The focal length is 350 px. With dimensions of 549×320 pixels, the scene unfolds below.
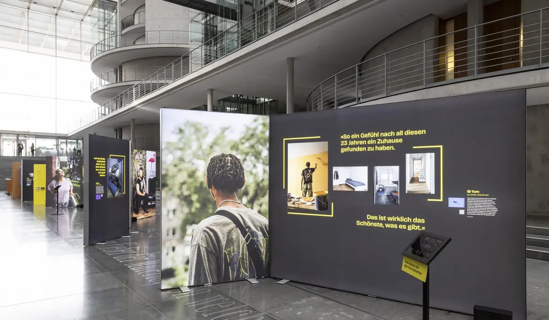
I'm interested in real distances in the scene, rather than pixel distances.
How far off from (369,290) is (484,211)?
191cm

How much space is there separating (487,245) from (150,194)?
1226cm

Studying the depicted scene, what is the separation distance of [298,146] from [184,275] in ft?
9.09

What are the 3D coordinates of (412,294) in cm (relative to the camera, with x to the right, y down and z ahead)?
(189, 183, 482)

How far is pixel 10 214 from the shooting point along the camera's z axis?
15289 millimetres

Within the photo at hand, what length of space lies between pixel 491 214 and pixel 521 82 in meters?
4.67

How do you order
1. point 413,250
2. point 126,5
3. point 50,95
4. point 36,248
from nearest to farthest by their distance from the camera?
point 413,250 → point 36,248 → point 126,5 → point 50,95

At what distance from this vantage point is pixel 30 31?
135 ft

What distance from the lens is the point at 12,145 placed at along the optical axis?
39.1 meters

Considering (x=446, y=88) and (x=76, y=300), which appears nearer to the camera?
(x=76, y=300)

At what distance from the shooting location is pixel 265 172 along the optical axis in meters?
6.13

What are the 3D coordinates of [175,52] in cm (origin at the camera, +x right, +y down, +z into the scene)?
(-825, -898, 2953)

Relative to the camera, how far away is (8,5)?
39.0 meters

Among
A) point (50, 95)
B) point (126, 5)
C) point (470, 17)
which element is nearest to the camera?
point (470, 17)

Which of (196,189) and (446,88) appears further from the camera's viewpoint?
(446,88)

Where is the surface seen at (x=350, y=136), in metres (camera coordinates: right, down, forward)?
(1.17, -0.36, 5.43)

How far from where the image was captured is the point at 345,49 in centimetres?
1391

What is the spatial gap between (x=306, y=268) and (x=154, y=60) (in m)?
29.3

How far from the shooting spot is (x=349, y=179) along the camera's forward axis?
17.8ft

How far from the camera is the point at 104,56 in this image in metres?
31.4

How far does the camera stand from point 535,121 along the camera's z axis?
31.6ft

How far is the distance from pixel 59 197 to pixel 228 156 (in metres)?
16.0

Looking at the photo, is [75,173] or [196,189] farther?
[75,173]
